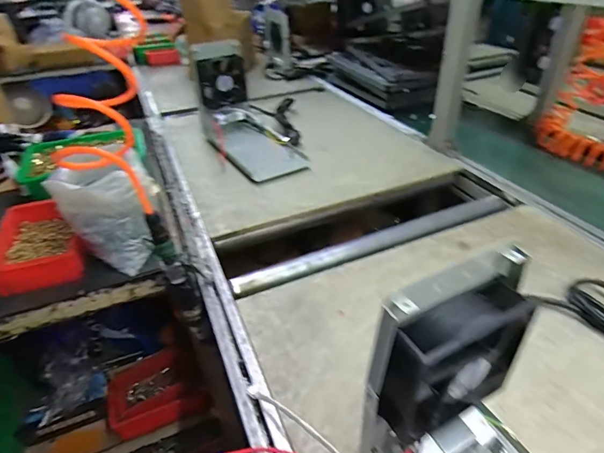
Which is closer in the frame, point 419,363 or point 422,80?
point 419,363

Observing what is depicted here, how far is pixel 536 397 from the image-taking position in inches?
18.16

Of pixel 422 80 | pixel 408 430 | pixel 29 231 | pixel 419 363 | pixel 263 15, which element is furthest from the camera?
pixel 263 15

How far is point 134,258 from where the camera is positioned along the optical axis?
663 millimetres

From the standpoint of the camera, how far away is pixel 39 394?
34.43 inches

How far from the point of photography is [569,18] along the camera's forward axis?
943 millimetres

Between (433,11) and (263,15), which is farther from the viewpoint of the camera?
(263,15)

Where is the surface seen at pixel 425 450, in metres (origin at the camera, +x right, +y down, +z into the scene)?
(0.110, 0.200, 0.348)

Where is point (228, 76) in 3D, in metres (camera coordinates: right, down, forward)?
(-0.203, -0.415, 1.079)

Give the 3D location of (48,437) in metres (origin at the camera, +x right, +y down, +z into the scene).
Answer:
(-0.546, 0.453, 0.841)

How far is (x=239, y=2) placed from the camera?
247.7 centimetres

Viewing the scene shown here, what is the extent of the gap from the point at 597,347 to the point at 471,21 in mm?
679

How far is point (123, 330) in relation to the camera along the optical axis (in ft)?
3.040

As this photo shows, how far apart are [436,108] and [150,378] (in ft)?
3.075

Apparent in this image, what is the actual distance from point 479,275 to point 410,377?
4.00 inches

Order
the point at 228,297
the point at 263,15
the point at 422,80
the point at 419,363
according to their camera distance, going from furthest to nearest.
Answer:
1. the point at 263,15
2. the point at 422,80
3. the point at 228,297
4. the point at 419,363

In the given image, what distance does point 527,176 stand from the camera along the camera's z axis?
1123mm

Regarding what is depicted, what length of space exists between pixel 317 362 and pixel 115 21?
2479 millimetres

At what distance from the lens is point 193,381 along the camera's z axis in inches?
33.03

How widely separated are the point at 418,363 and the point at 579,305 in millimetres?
412

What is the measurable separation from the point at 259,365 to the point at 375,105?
937mm

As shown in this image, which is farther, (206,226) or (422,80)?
(422,80)

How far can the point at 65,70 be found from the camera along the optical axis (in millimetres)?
1606
